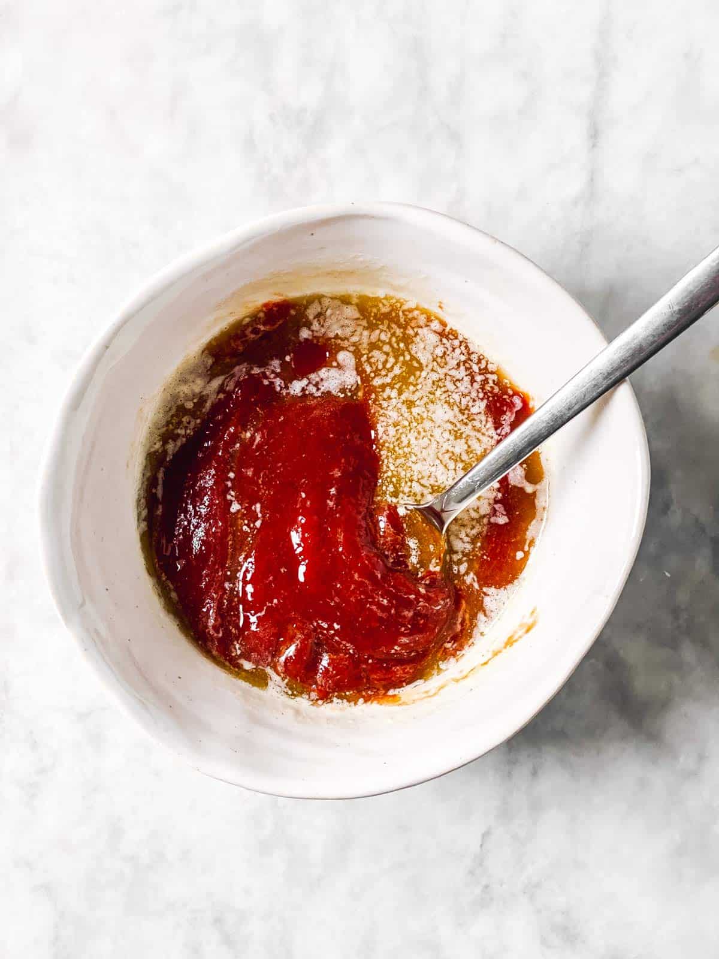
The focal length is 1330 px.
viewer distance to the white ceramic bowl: 34.4 cm
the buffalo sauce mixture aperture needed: 10.3 cm
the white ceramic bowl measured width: 15.0 cm
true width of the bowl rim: 14.4 cm
